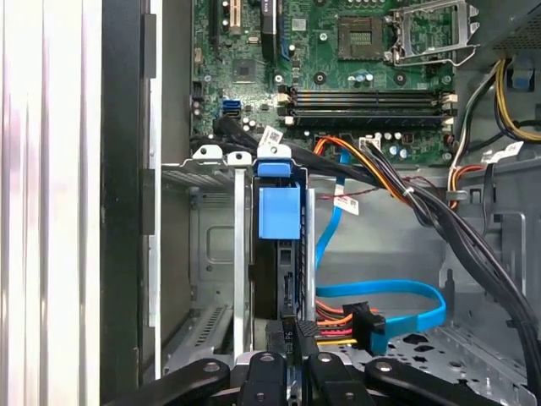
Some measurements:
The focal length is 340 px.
estimated 3D distance, the disk at pixel (279, 211) to the metal drive cage at pixel (212, 254): 174 millimetres
the disk at pixel (279, 211) camera depth: 172 millimetres
the metal drive cage at pixel (212, 254)/the surface at (440, 275) farther from lens: The metal drive cage at pixel (212, 254)
the surface at (108, 251) → the surface at (223, 74) length: 218 millimetres
measured depth of the surface at (404, 135): 306 millimetres
3D distance between the surface at (404, 135) and the surface at (440, 275): 127 millimetres
range to the surface at (322, 284): 331 millimetres
line length the surface at (112, 76) to the surface at (322, 284): 255 millimetres
